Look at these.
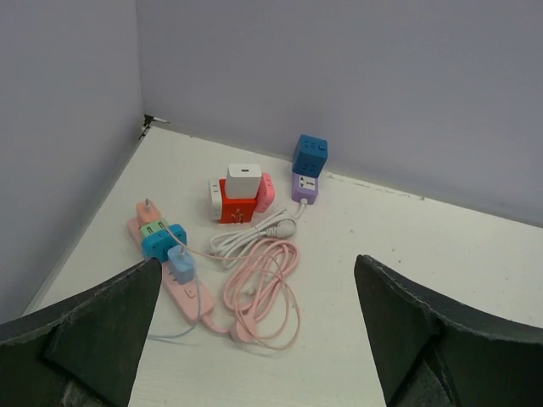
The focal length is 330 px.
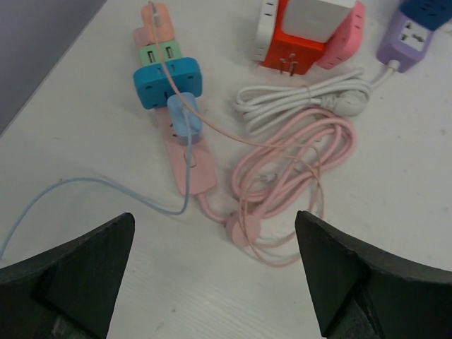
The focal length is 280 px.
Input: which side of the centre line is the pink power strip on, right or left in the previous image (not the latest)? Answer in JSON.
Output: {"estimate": "left"}
